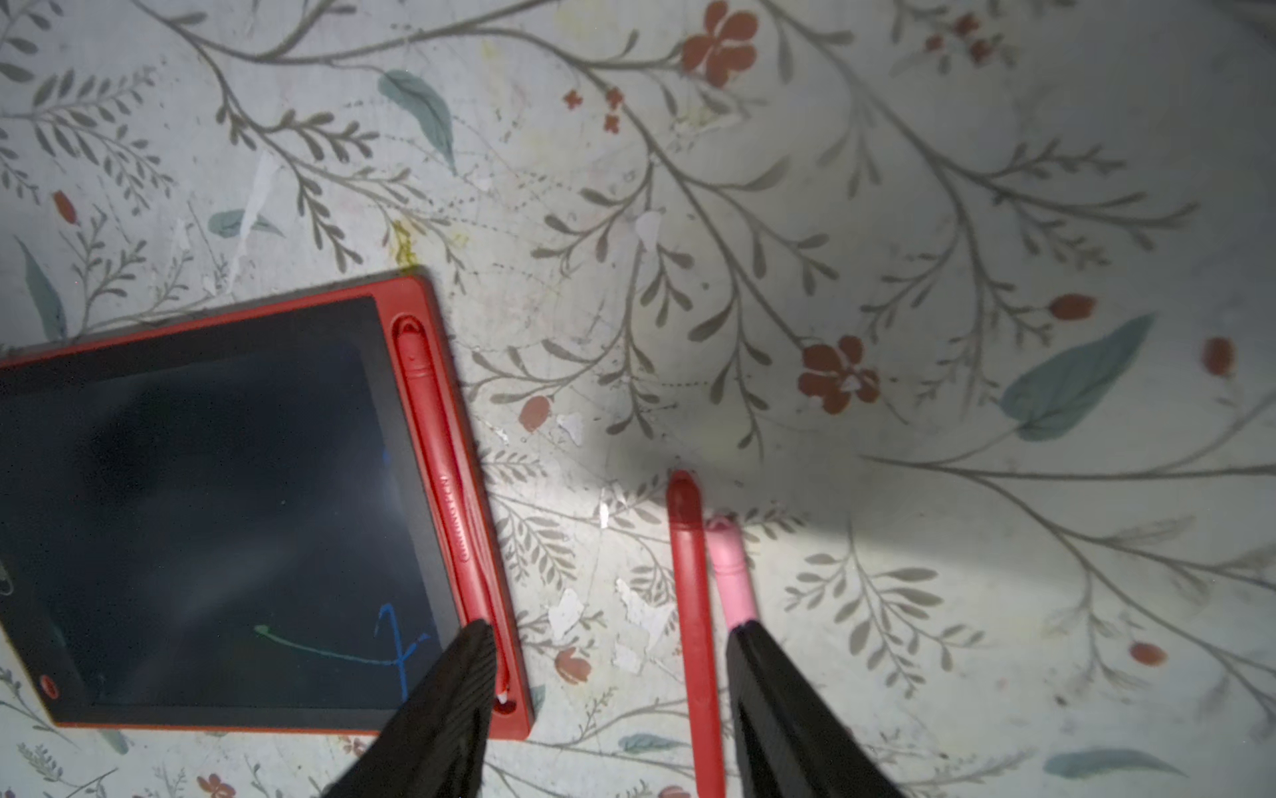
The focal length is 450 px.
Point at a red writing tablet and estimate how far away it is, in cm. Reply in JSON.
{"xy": [250, 563], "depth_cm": 15.3}
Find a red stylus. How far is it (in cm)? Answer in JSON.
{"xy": [684, 494], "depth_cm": 12.1}
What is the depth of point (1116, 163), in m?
0.091
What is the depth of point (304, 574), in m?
0.150
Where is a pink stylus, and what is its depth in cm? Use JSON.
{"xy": [724, 538], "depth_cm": 12.1}
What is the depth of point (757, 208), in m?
0.104
